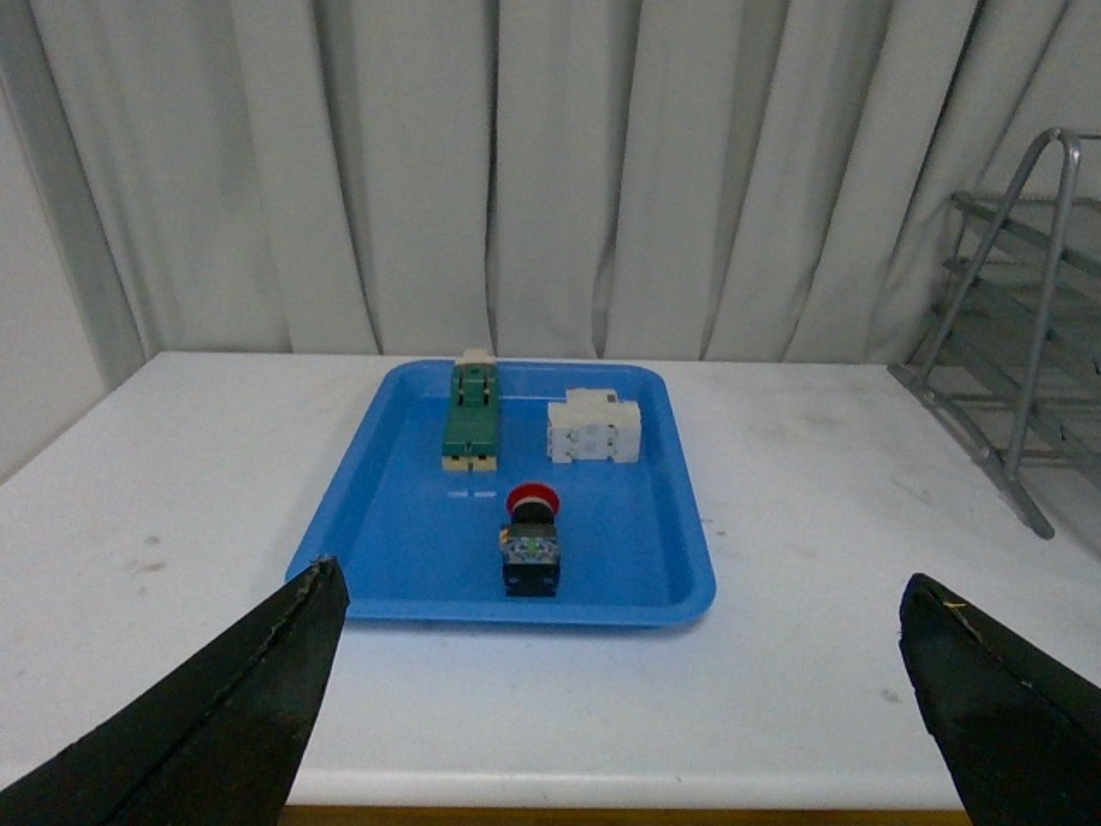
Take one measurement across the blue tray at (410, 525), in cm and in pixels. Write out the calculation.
Real span ≈ 26.8 cm
Edges: (330, 487), (694, 498)
Span in pixels = √((694 - 330)² + (498 - 487)²) = 364 px
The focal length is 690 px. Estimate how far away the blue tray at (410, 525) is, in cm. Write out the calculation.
Depth = focal length × real span / span in pixels = 690 × 26.8 / 364 = 50.8 cm
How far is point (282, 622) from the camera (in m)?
0.082
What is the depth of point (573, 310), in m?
0.708
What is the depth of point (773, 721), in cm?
38.0
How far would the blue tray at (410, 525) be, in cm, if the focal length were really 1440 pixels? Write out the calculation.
Depth = focal length × real span / span in pixels = 1440 × 26.8 / 364 = 106.0 cm
